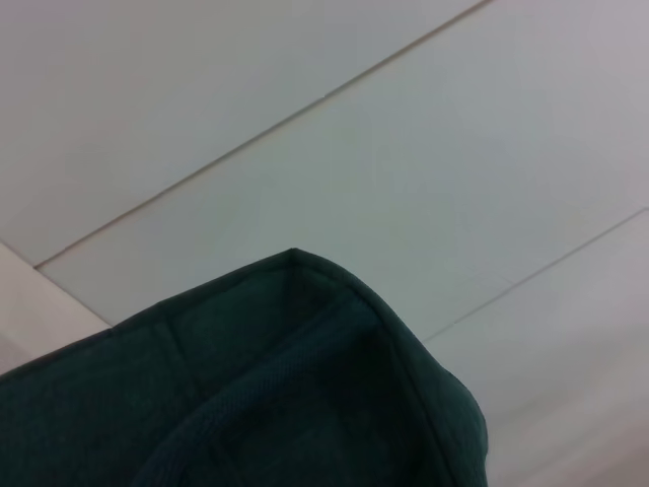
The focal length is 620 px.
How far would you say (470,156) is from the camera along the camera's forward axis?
0.513 m

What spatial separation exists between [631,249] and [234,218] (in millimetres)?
522

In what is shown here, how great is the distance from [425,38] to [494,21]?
0.054m

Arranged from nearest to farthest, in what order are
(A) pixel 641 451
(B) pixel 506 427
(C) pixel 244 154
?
(C) pixel 244 154
(B) pixel 506 427
(A) pixel 641 451

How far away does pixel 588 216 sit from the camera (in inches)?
25.75

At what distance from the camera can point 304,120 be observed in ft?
1.379

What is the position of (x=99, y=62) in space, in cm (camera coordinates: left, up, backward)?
(11.9, 10.1, -34.0)

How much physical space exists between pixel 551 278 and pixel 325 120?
1.345 ft

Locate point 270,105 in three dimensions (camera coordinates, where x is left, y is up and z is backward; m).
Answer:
(0.031, 0.092, -0.401)

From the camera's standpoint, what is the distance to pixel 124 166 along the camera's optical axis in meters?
0.391

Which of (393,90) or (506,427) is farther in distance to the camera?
(506,427)

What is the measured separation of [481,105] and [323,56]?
0.149 meters

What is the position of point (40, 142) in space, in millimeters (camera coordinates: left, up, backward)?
(159, 60, -358)

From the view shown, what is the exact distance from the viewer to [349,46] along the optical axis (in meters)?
0.394

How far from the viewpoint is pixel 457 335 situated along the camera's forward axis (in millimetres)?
721

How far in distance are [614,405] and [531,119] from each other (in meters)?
0.838

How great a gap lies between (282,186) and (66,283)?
0.547ft

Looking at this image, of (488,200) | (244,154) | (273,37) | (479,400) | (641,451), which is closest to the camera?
(273,37)

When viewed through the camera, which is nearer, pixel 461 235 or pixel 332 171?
pixel 332 171

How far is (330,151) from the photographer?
449 millimetres

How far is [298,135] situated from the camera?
427 mm

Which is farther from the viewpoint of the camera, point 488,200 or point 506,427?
point 506,427

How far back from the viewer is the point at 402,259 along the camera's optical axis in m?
0.574
